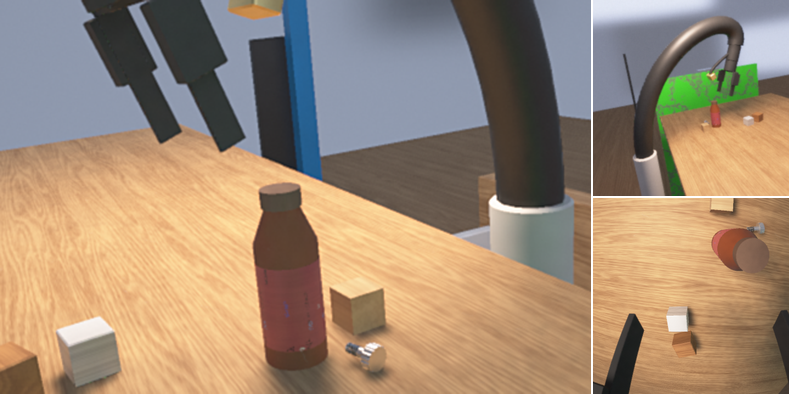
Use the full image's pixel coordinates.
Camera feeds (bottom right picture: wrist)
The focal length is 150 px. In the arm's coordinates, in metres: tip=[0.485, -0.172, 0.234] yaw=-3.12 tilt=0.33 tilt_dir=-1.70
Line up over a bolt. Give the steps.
Bolt: at (758, 228)
Spot straight below the gripper: (701, 266)
Gap right in the picture ~ 0.092 m
Gap up in the picture ~ 0.065 m
Picture right, in the arm's axes = (cos(yaw), sin(yaw)) = (cos(-3.12), sin(-3.12)) = (-1.000, -0.022)
Picture up, in the arm's axes = (-sin(yaw), cos(yaw)) = (0.022, -1.000)
Move = gap right * picture right + gap up * picture up = 0.092 * (-1.000, -0.022) + 0.065 * (0.022, -1.000) = (-0.091, -0.067) m
New position = tip + move = (0.485, -0.172) + (-0.091, -0.067) = (0.394, -0.239) m
Distance to move = sqrt((-0.091)**2 + (-0.067)**2) = 0.113 m
Lined up before the move (within 0.02 m)? 0.113 >= 0.02, so no
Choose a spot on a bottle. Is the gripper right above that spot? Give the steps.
Bottle: at (743, 251)
Spot straight below the gripper: (701, 266)
Gap right in the picture ~ 0.032 m
Gap up in the picture ~ 0.041 m
Picture right, in the arm's axes = (cos(yaw), sin(yaw)) = (cos(-3.12), sin(-3.12)) = (-1.000, -0.022)
Picture up, in the arm's axes = (-sin(yaw), cos(yaw)) = (0.022, -1.000)
Move = gap right * picture right + gap up * picture up = 0.032 * (-1.000, -0.022) + 0.041 * (0.022, -1.000) = (-0.031, -0.042) m
New position = tip + move = (0.485, -0.172) + (-0.031, -0.042) = (0.454, -0.214) m
Distance to move = sqrt((-0.031)**2 + (-0.042)**2) = 0.052 m
Lined up (within 0.02 m)? 0.052 >= 0.02, so no
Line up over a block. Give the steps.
Block: at (684, 344)
Spot straight below the gripper: (701, 266)
Gap right in the picture ~ -0.038 m
Gap up in the picture ~ -0.136 m
Picture right, in the arm's axes = (cos(yaw), sin(yaw)) = (cos(-3.12), sin(-3.12)) = (-1.000, -0.022)
Picture up, in the arm's axes = (-sin(yaw), cos(yaw)) = (0.022, -1.000)
Move = gap right * picture right + gap up * picture up = -0.038 * (-1.000, -0.022) + (-0.136) * (0.022, -1.000) = (0.035, 0.137) m
New position = tip + move = (0.485, -0.172) + (0.035, 0.137) = (0.520, -0.035) m
Distance to move = sqrt(0.035**2 + 0.137**2) = 0.141 m
Lined up before the move (within 0.02 m)? 0.141 >= 0.02, so no
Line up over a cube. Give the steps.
Cube: at (677, 319)
Spot straight below the gripper: (701, 266)
Gap right in the picture ~ -0.044 m
Gap up in the picture ~ -0.081 m
Picture right, in the arm's axes = (cos(yaw), sin(yaw)) = (cos(-3.12), sin(-3.12)) = (-1.000, -0.022)
Picture up, in the arm's axes = (-sin(yaw), cos(yaw)) = (0.022, -1.000)
Move = gap right * picture right + gap up * picture up = -0.044 * (-1.000, -0.022) + (-0.081) * (0.022, -1.000) = (0.042, 0.082) m
New position = tip + move = (0.485, -0.172) + (0.042, 0.082) = (0.527, -0.090) m
Distance to move = sqrt(0.042**2 + 0.082**2) = 0.092 m
Lined up before the move (within 0.02 m)? 0.092 >= 0.02, so no
